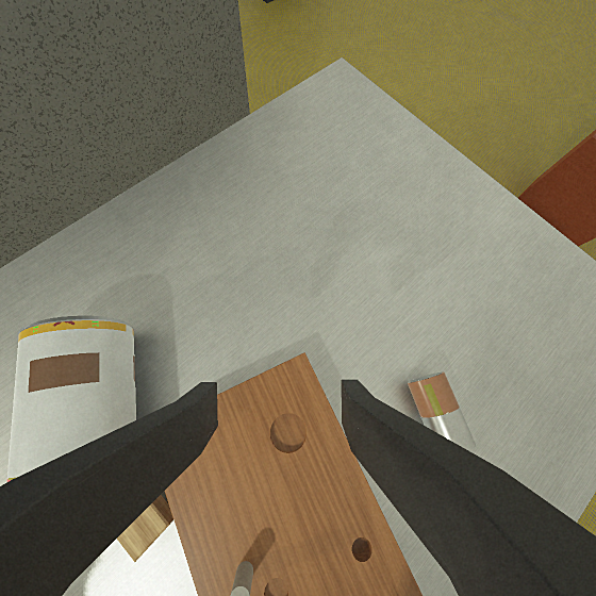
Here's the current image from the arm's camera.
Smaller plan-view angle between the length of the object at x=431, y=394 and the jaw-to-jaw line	74 degrees
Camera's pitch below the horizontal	72 degrees
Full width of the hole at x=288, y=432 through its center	2.9 cm
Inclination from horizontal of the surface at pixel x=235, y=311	0 degrees
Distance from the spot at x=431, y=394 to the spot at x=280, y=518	15.2 cm
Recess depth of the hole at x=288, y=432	0.6 cm
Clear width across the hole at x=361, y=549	1.5 cm
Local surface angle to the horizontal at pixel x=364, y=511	0 degrees
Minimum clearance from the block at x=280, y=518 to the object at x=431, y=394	6.4 cm
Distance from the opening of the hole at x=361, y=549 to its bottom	1.2 cm
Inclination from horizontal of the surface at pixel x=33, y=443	8 degrees
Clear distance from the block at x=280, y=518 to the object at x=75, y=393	0.7 cm
